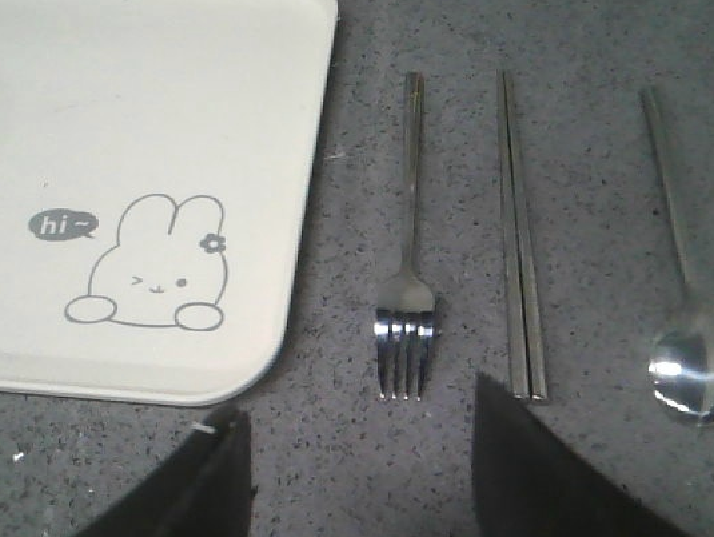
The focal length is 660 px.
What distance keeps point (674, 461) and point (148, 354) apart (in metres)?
0.21

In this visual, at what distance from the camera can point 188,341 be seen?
10.74 inches

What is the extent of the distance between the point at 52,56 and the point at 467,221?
24.8 centimetres

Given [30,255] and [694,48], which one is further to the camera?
[694,48]

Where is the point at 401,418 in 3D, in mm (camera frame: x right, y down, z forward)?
(17, 58, 255)

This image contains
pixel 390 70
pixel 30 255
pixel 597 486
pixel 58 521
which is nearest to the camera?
pixel 597 486

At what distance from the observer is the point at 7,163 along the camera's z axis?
325mm

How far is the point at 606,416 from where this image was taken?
25.5 centimetres

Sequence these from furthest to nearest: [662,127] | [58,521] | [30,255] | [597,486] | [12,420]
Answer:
1. [662,127]
2. [30,255]
3. [12,420]
4. [58,521]
5. [597,486]

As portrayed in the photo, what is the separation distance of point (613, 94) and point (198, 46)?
228 mm

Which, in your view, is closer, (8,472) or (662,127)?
(8,472)

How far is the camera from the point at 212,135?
335mm

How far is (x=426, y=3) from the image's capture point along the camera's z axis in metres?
0.39

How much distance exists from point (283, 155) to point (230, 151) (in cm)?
2.7

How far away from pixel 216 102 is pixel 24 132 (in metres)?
0.10

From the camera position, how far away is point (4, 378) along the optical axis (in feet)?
0.86

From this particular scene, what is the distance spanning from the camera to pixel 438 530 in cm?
23.3

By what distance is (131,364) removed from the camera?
26.8 centimetres

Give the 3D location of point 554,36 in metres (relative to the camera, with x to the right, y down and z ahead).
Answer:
(0.111, -0.131, 0.374)

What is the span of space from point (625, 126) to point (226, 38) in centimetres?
22.2

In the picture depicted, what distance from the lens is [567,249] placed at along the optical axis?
29.6 cm

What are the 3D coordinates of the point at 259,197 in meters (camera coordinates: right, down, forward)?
(-0.046, -0.034, 0.313)

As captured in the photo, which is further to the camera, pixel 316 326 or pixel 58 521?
pixel 316 326
